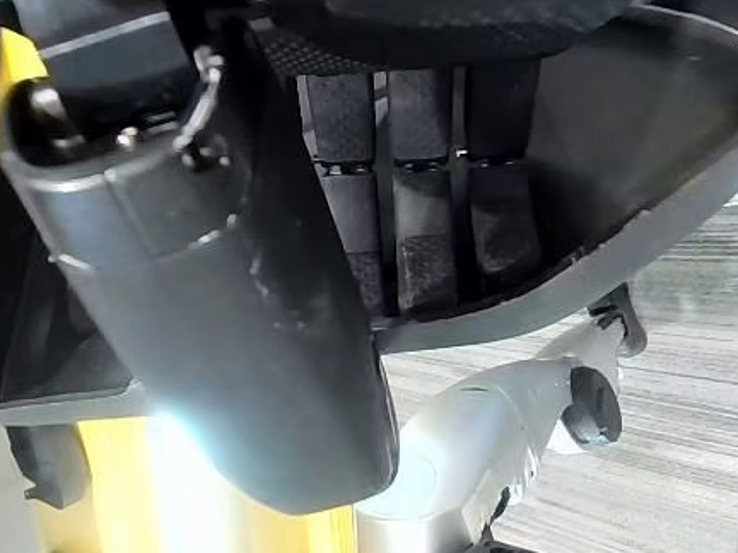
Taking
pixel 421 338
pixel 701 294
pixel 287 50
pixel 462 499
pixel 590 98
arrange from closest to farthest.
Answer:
pixel 287 50
pixel 421 338
pixel 590 98
pixel 462 499
pixel 701 294

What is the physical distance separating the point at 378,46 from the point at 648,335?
2.669ft

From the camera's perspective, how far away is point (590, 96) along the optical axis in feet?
0.529

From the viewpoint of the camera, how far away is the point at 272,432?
73 mm

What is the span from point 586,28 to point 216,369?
6.3cm

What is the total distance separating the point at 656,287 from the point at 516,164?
72.4 centimetres

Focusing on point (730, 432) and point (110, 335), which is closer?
point (110, 335)

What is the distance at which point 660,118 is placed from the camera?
0.156m

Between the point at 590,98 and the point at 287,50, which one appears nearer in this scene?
the point at 287,50

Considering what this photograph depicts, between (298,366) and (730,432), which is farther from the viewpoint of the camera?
(730,432)

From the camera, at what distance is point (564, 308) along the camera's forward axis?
121mm

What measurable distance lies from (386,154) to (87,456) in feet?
2.767

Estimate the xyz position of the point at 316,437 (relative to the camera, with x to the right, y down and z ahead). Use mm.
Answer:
(-8, 24, 76)

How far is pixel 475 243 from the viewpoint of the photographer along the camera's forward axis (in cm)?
11.9

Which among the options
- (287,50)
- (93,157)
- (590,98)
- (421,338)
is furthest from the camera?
(590,98)

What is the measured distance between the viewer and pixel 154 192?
5.0 centimetres

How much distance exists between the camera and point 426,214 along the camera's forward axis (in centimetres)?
12.2

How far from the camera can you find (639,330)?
0.756 meters

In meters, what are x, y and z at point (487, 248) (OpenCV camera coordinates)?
(0.027, -0.007, 0.118)

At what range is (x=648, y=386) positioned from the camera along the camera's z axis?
2.541 ft

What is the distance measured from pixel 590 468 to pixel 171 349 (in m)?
0.935

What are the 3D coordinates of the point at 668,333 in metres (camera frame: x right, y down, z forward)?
(0.427, 0.080, 0.741)

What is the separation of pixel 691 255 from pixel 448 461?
520mm
